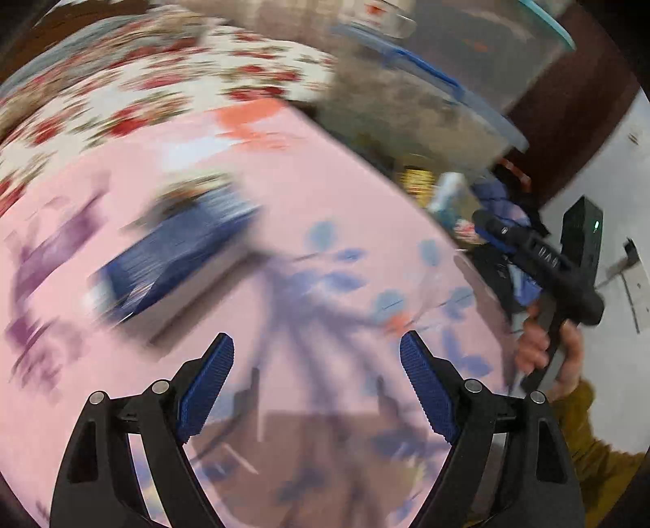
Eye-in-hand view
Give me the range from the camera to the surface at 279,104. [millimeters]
about 370 mm

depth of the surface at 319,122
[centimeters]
about 54.8 cm

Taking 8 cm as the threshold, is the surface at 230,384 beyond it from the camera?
yes

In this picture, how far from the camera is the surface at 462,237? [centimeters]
about 36.6 cm

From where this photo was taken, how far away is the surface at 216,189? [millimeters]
about 164 mm

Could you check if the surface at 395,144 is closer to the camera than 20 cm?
no

